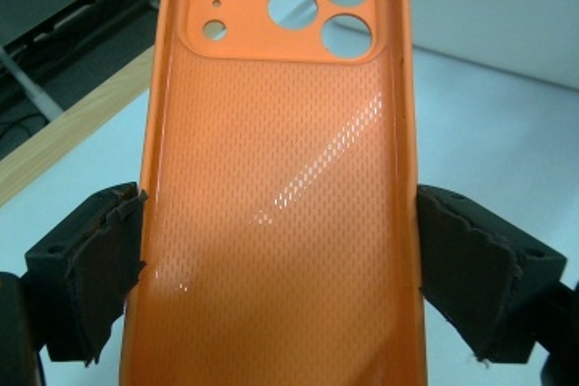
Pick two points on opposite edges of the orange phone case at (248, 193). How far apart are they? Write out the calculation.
Actual size ≈ 6.8 cm
Endpoints: (150, 193), (414, 193)
Size in the image = 414 - 150 = 264 px
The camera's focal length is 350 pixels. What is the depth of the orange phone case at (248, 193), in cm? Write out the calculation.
Distance = focal length · actual size / size in the image = 350 · 6.8 / 264 = 9.0 cm
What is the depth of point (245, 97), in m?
0.099
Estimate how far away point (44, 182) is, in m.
0.338
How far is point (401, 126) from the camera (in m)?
0.092
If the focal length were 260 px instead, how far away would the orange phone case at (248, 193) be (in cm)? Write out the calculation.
Distance = focal length · actual size / size in the image = 260 · 6.8 / 264 = 6.7 cm
